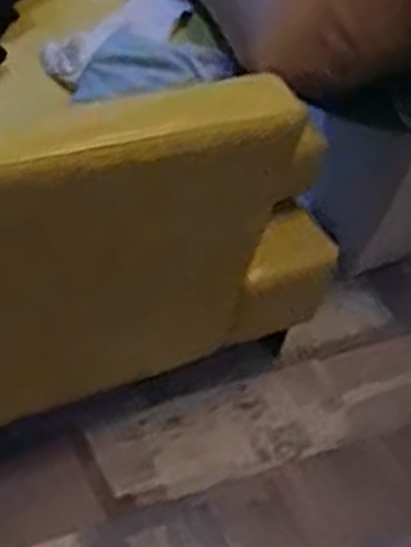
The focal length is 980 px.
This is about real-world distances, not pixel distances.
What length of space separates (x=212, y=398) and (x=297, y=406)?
0.468ft

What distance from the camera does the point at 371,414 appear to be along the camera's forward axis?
66.48 inches

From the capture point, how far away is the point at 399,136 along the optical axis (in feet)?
5.347

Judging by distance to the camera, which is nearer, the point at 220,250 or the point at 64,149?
the point at 64,149

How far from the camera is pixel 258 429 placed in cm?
162.2

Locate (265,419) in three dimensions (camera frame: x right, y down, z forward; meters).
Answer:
(0.093, 0.229, 1.634)

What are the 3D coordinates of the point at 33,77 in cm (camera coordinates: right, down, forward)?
(-26.3, -29.8, 147.1)

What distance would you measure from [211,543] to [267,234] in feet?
1.478

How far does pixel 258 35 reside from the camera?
1574 mm

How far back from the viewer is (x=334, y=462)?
162.1 centimetres

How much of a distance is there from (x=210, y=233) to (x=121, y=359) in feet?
0.718

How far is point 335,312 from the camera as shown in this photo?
1860mm

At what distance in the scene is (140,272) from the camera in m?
1.434

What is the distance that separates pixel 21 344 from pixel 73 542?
0.283m

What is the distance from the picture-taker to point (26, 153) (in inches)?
42.08

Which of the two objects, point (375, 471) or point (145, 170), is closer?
point (145, 170)

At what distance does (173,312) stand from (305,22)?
20.45 inches

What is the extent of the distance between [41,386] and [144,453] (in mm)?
220

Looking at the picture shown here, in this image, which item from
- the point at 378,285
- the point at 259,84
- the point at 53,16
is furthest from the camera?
the point at 378,285

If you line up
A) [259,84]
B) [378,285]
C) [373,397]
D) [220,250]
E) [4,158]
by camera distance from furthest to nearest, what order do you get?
[378,285] → [373,397] → [220,250] → [259,84] → [4,158]

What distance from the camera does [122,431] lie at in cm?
156.4

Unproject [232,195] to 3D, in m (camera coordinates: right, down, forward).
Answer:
(0.038, -0.110, 1.388)

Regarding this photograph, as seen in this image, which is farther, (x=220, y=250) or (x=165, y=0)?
(x=165, y=0)
